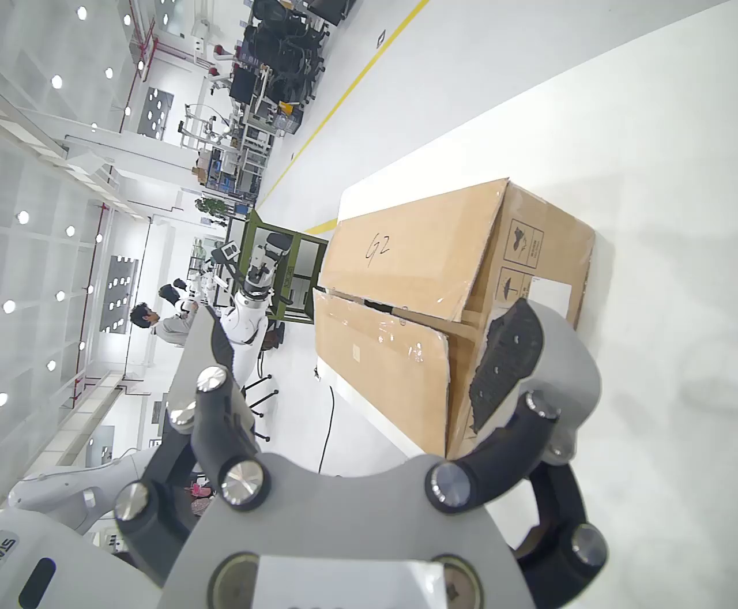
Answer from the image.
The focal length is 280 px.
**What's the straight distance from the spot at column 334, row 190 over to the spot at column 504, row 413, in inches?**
114.6 in

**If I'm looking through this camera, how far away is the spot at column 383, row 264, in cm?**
32.5 cm

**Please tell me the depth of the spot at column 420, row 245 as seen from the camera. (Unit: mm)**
278 mm

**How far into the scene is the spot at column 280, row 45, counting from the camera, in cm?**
367.6 cm

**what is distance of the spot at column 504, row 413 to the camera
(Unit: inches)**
2.7 in

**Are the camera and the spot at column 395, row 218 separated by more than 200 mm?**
yes

